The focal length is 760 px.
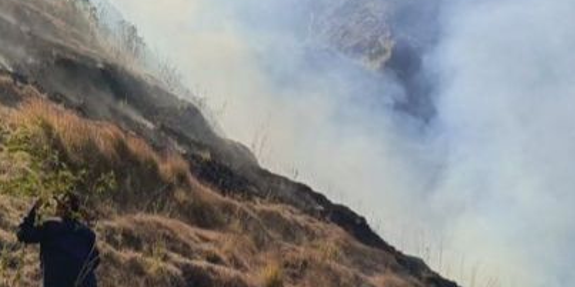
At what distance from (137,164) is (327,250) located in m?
3.87

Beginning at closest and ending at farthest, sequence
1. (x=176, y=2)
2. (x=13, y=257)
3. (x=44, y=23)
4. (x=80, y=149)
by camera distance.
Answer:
(x=13, y=257) → (x=80, y=149) → (x=44, y=23) → (x=176, y=2)

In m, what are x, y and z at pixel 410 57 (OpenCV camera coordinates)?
(8.05, -5.67, 52.78)

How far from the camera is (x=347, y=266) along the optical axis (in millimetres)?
13892

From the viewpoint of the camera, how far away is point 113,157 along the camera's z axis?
12063 mm

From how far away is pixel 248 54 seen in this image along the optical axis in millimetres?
46514

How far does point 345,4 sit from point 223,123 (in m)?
31.6

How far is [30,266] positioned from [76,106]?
25.9 feet

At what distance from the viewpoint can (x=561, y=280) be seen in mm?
42060

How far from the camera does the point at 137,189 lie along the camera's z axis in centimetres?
1199

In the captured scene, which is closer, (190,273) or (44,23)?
(190,273)

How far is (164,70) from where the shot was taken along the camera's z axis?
101 feet

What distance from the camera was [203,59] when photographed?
149ft

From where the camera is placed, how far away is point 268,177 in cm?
1853

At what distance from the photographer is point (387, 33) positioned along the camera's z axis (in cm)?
5759

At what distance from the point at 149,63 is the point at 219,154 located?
14.4m

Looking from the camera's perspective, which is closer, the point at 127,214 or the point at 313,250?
the point at 127,214

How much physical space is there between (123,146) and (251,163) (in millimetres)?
7806

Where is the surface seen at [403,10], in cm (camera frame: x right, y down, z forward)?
(886, -1032, 6195)

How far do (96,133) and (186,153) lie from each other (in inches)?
164

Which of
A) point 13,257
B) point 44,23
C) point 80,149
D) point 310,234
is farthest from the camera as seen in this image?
point 44,23

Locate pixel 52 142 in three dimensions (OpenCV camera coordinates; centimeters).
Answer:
(-364, -4, 1139)
